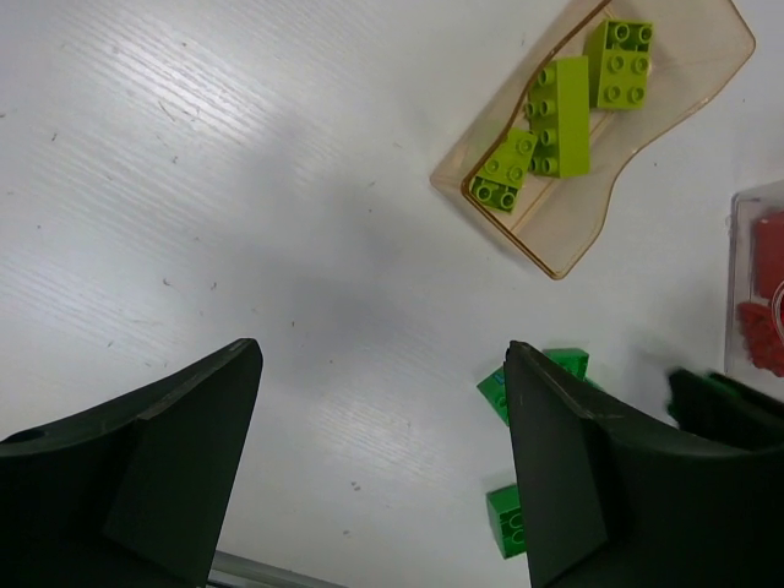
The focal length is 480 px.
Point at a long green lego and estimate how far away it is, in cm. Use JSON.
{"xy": [556, 109], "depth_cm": 26.4}
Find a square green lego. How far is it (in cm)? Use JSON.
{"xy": [491, 386], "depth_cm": 33.5}
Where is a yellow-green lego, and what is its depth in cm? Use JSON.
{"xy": [496, 184], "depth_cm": 28.7}
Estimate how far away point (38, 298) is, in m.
0.261
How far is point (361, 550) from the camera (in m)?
0.363
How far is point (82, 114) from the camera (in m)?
0.241
